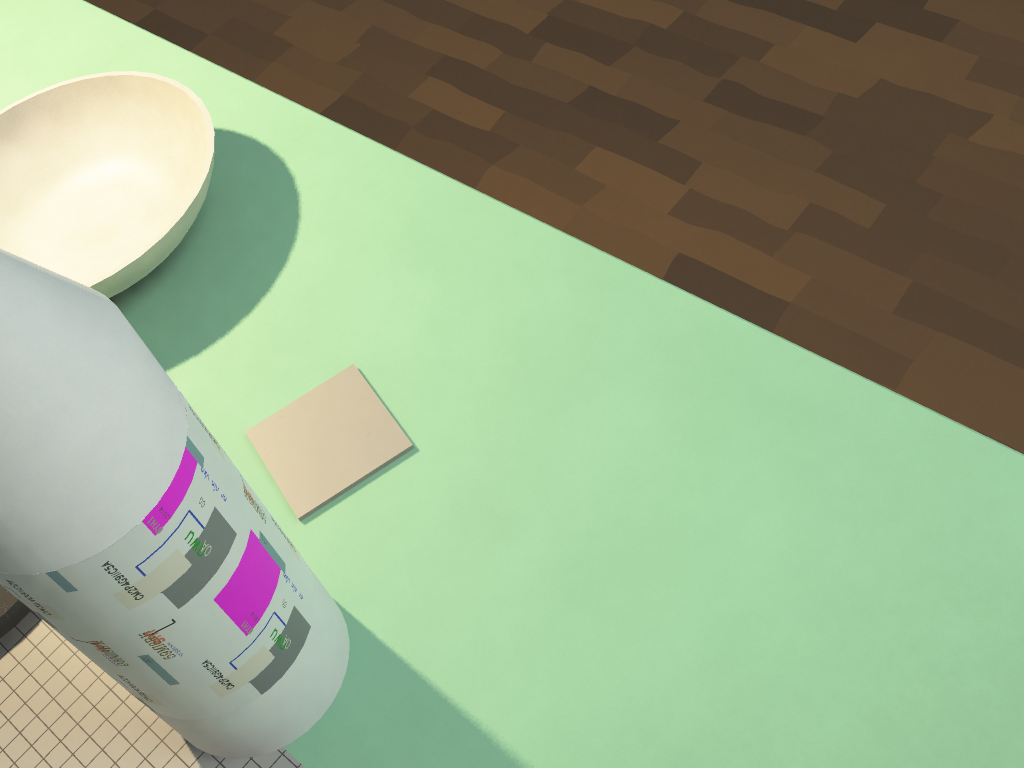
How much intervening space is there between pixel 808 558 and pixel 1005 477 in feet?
0.26

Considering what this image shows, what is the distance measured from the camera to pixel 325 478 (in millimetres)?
523

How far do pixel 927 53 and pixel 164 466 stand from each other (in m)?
1.43

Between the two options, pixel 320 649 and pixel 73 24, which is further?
pixel 73 24

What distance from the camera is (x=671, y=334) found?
53.2 centimetres

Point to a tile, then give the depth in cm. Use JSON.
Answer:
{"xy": [328, 441], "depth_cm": 53.4}

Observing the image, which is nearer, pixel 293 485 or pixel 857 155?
pixel 293 485

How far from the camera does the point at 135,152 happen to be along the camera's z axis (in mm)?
670

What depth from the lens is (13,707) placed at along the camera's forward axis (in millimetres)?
493

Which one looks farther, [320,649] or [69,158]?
[69,158]

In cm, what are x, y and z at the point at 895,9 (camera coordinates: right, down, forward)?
(50.5, -49.3, 161.8)

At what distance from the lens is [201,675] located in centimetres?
40.2

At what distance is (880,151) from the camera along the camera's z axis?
1477 mm

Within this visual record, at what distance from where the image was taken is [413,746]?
447 mm

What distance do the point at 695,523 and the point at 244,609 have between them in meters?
0.18

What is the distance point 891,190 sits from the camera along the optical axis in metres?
1.44

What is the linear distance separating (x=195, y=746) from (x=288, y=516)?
0.10 metres

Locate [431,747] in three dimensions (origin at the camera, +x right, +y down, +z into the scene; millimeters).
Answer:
(-29, 132, 445)
